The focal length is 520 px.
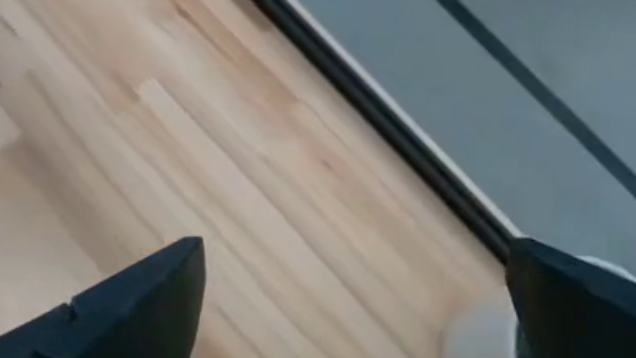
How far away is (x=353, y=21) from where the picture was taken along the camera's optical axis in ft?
5.27

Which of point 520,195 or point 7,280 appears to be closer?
point 7,280

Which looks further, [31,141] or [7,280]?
[31,141]

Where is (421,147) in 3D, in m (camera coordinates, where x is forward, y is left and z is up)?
(0.507, -0.101, 0.031)

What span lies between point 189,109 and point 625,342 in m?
0.45

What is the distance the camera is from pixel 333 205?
19.01 inches

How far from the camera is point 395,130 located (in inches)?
20.04

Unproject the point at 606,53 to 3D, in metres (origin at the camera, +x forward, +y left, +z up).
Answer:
(1.803, -1.011, 0.440)

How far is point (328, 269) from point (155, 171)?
0.17 metres

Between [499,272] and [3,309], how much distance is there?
0.43 metres

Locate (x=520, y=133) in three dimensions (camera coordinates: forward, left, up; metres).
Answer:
(1.604, -0.626, 0.141)

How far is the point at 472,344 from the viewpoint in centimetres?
39.7

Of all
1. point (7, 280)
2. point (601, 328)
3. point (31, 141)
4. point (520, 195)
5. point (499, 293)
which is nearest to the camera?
point (601, 328)

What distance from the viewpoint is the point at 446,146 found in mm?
1530

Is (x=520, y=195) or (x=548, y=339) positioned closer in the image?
(x=548, y=339)

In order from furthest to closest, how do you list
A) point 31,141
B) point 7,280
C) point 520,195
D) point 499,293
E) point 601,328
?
point 520,195, point 499,293, point 31,141, point 7,280, point 601,328

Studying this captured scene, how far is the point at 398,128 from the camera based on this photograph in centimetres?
51.0

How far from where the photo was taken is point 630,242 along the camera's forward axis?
1.57m

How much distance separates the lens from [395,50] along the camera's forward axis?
160.4 cm

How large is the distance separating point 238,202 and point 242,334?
11.3cm

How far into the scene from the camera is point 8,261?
1.325ft

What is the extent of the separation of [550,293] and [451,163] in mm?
438

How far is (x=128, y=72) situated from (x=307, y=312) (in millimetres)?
272
